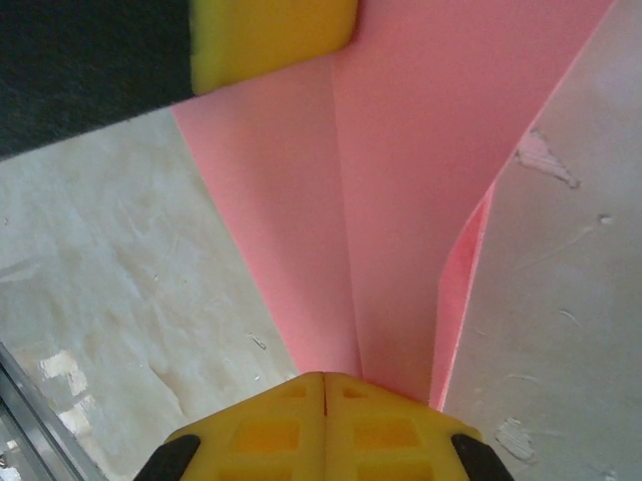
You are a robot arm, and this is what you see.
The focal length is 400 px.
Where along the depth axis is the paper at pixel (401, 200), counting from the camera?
84 mm

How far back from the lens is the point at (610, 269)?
65 mm

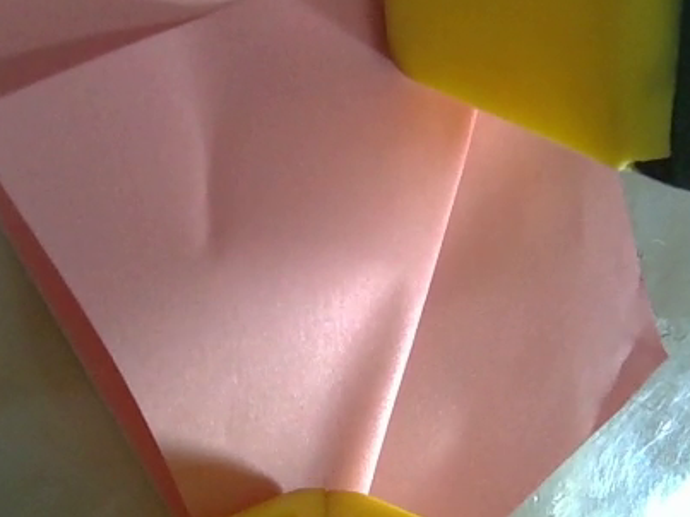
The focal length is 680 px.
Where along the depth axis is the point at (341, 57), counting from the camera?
90 mm

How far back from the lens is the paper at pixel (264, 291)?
87 mm

